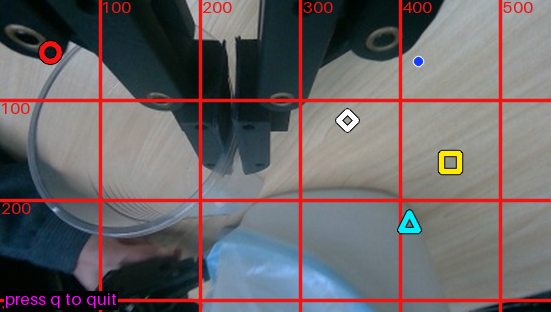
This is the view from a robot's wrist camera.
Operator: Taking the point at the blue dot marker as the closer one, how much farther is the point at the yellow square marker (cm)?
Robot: 5.1cm
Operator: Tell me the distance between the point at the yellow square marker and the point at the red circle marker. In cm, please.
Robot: 27.9cm
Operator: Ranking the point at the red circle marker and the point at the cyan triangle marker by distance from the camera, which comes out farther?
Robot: the point at the cyan triangle marker
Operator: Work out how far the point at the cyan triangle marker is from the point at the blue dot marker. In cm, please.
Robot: 13.6cm
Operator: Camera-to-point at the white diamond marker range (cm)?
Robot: 24.4cm
